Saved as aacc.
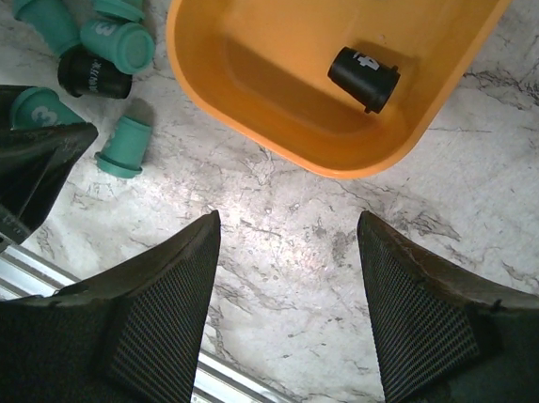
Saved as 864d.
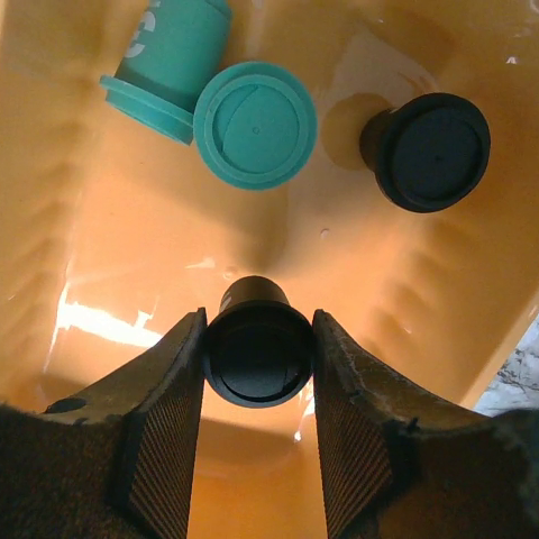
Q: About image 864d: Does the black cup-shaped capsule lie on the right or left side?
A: right
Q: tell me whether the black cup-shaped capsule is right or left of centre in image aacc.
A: right
